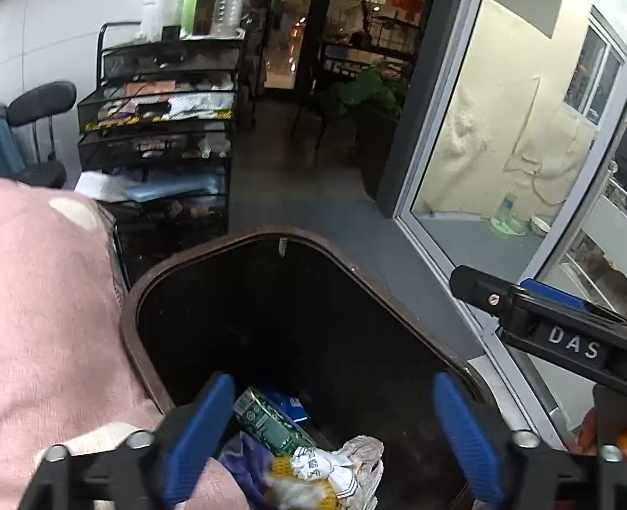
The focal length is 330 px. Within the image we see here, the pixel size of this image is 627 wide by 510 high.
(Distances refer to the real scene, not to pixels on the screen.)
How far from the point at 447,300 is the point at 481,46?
118.2 cm

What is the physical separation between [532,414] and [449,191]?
119.7 cm

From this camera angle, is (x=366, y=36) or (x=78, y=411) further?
(x=366, y=36)

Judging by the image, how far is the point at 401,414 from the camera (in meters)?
0.304

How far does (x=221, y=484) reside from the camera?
4.49 inches

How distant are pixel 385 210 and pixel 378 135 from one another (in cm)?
52.2

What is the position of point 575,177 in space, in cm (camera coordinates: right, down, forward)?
(193.4, -65.0, 181.2)

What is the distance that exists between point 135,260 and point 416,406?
897mm

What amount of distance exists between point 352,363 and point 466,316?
1038mm

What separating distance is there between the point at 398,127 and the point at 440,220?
558mm

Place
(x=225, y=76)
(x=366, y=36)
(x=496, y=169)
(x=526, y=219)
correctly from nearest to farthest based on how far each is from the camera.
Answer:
1. (x=225, y=76)
2. (x=496, y=169)
3. (x=526, y=219)
4. (x=366, y=36)

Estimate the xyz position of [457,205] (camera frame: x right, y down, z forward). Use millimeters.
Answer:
(811, -297, 1714)

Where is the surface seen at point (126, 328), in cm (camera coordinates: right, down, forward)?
(-14.0, 5.0, 20.9)

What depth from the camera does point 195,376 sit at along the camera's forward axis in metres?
0.358

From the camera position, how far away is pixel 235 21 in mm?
602

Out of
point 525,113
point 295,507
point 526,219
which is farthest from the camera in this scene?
point 526,219

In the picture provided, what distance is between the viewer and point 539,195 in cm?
184.8

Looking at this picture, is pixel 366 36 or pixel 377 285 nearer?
pixel 377 285

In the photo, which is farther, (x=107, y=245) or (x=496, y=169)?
(x=496, y=169)

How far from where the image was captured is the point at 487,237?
66.34 inches

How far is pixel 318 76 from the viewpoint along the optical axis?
318.3cm

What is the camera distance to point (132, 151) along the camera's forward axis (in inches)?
21.95

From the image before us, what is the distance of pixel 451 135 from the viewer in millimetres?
1411
